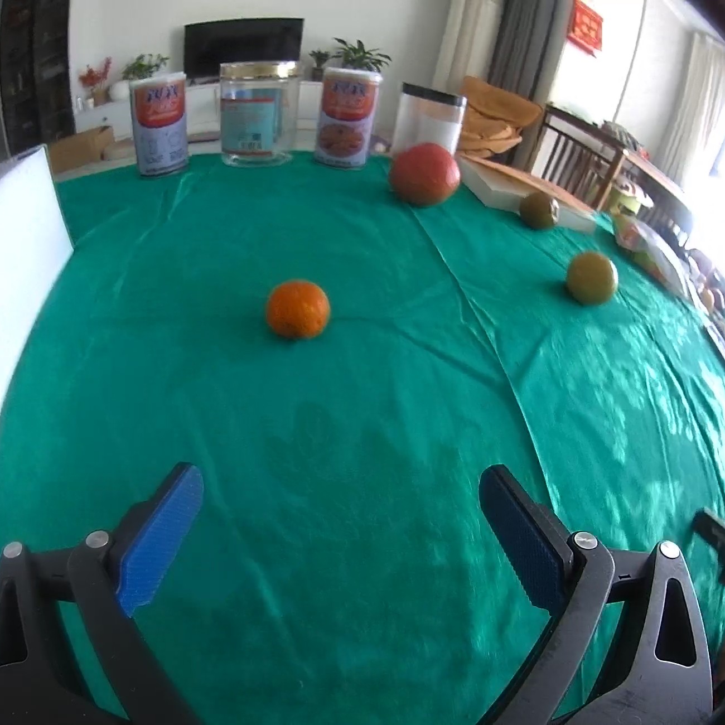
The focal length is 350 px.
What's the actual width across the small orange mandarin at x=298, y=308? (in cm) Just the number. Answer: 3.3
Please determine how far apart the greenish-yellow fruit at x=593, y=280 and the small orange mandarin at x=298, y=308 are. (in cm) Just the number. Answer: 24.6
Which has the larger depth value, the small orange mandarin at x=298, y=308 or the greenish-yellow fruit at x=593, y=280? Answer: greenish-yellow fruit
